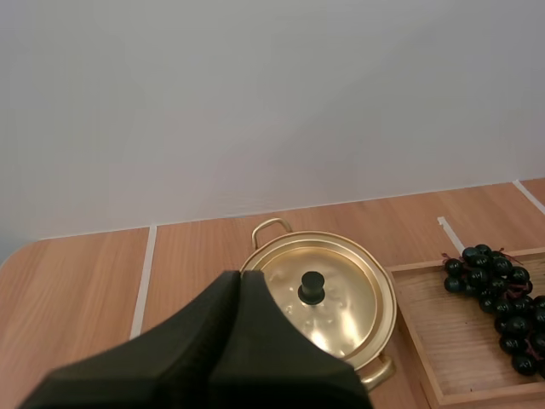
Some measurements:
1. What depth would a depth sensor at the camera report for the wooden tray? Roughly is fine.
The camera is 14 inches from the wooden tray.
2. I need the width of the black knob. Roughly is fine.
roughly 1 inch
3. How long would a straight line from the gold pot seen at (x=347, y=314) to the wooden tray seen at (x=464, y=370) be? Roughly is fine.
My estimate is 6 inches.
4. Tell me the distance from the viewpoint to the gold pot. Roughly is fine.
Close to 13 inches.
5. What is the depth value of the black knob? Roughly is fine.
Looks like 13 inches.
